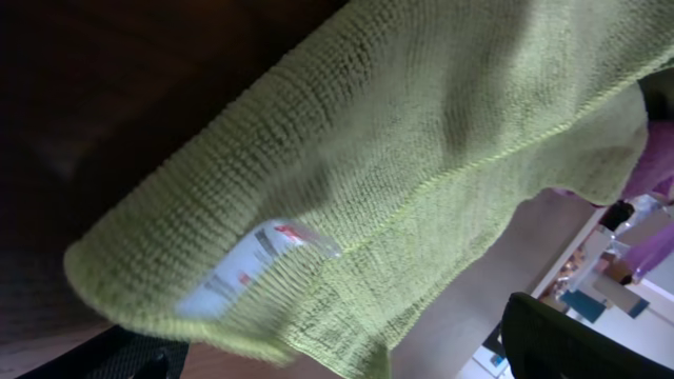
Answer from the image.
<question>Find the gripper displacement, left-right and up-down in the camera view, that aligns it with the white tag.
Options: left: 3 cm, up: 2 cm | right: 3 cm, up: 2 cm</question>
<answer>left: 3 cm, up: 2 cm</answer>
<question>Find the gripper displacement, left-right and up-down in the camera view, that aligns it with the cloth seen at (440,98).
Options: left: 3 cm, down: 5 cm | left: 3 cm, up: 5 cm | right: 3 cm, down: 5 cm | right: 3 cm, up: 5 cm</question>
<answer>right: 3 cm, up: 5 cm</answer>
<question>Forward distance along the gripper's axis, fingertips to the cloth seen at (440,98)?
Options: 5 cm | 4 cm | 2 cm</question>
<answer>4 cm</answer>
